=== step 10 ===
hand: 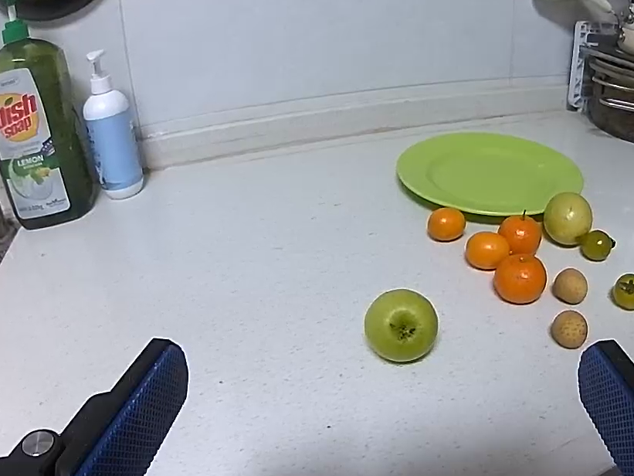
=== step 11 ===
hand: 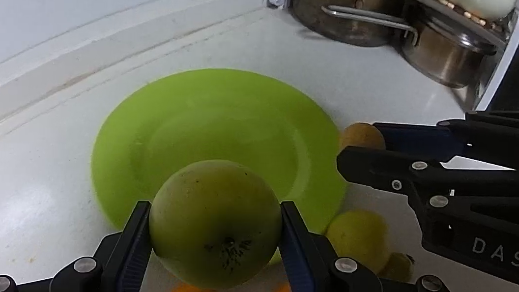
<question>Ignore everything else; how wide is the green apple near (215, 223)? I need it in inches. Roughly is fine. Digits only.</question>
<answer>2</answer>
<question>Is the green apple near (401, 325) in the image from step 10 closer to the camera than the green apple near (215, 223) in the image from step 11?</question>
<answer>No.</answer>
